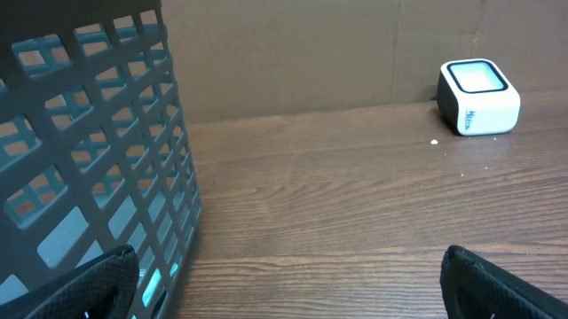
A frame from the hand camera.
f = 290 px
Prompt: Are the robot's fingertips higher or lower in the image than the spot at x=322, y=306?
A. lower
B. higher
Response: B

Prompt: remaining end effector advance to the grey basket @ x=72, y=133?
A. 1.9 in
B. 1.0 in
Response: A

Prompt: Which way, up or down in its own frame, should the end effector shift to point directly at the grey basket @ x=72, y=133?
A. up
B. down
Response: A

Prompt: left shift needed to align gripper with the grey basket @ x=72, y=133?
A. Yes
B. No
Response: A

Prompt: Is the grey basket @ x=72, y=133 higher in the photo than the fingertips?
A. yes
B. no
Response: A

